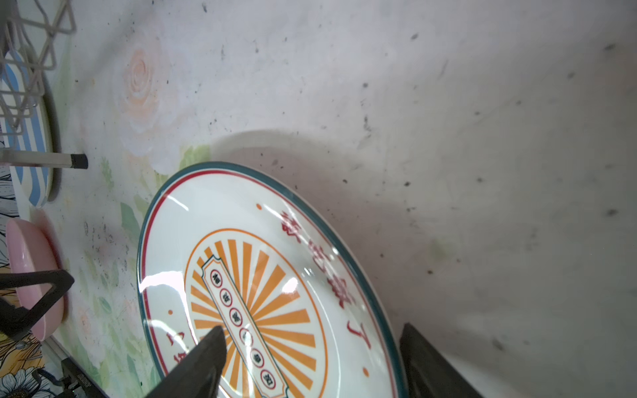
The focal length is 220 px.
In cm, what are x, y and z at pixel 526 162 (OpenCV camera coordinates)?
(7.4, -1.5, 7.7)

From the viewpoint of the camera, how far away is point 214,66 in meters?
0.140

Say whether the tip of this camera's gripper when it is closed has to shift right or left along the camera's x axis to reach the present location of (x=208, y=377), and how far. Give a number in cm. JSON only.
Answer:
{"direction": "left", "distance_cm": 3.7}

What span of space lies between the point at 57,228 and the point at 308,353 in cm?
45.0

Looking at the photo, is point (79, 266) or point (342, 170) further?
point (79, 266)

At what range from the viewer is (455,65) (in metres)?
0.083

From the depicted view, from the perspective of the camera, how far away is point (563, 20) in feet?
0.225

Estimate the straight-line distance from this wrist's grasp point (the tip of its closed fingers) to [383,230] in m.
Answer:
0.053

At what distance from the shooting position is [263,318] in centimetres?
13.9

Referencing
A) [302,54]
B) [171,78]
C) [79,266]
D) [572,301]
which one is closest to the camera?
[572,301]

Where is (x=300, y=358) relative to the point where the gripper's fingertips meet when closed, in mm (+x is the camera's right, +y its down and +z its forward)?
(-8, 31, 35)

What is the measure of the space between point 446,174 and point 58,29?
402mm

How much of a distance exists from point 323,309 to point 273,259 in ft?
0.122

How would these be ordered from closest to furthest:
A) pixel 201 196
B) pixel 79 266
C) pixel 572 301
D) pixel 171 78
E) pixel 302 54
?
1. pixel 572 301
2. pixel 302 54
3. pixel 201 196
4. pixel 171 78
5. pixel 79 266

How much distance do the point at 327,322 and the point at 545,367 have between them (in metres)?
0.085

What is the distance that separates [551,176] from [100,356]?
0.516 meters

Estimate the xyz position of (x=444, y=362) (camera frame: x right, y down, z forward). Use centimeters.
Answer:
(4.2, 4.6, 7.2)

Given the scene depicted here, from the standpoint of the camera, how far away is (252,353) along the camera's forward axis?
150 millimetres

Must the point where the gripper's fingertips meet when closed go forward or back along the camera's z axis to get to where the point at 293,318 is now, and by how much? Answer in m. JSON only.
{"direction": "forward", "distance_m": 0.032}

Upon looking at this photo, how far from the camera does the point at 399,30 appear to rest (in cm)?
8.9

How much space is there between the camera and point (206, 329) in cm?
16.8

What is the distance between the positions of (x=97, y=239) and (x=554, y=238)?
0.401 meters

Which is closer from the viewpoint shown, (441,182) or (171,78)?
(441,182)

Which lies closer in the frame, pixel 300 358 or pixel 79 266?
pixel 300 358

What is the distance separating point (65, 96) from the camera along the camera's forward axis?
26.1cm

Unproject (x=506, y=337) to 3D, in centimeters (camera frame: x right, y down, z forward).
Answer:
(7.6, 4.7, 8.6)

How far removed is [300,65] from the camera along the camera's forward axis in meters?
0.112
